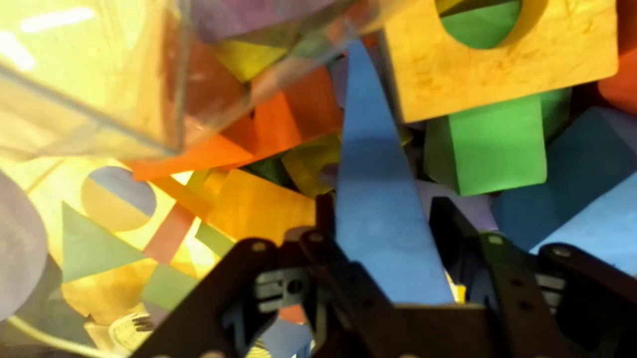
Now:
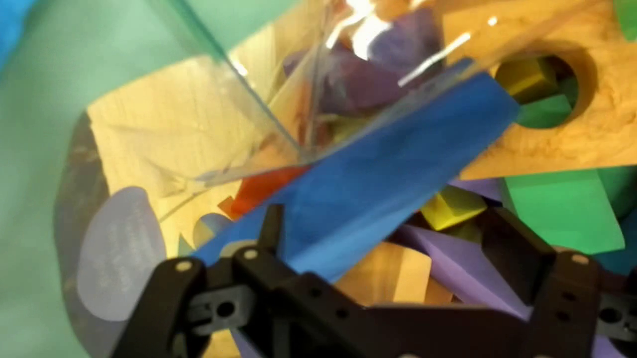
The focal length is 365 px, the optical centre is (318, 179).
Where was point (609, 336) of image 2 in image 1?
on the gripper
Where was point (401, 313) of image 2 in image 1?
on the gripper
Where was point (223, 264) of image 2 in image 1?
on the gripper
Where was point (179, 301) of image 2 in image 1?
on the gripper
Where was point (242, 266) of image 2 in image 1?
on the gripper
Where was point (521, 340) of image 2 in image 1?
on the gripper
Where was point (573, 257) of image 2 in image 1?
on the gripper
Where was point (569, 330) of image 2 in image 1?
on the gripper
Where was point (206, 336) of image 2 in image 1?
on the gripper
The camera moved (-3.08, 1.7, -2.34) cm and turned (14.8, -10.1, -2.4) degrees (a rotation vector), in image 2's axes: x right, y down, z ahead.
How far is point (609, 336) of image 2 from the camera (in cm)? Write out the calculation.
Match in image 1: it moves with the camera, so can't triangulate
Estimated depth ≈ 11.4 cm
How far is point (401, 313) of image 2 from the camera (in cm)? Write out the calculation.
Match in image 1: it moves with the camera, so can't triangulate
Estimated depth ≈ 9.2 cm
